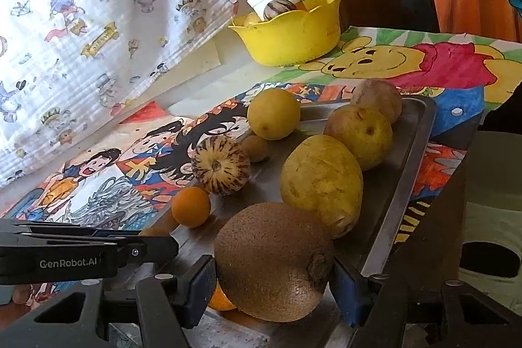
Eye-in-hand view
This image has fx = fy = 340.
<question>Suppose a depth sensor's output is colored so far things are bright and near things are dark. Which of the brown kiwi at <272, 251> or the striped fruit at <219, 162> shows up darker?</question>
<answer>The brown kiwi.</answer>
<question>Suppose the brown kiwi and the striped fruit at <219, 162> traded spots. Would the brown kiwi then be nearer the camera than the striped fruit at <219, 162>?</question>
<answer>No.</answer>
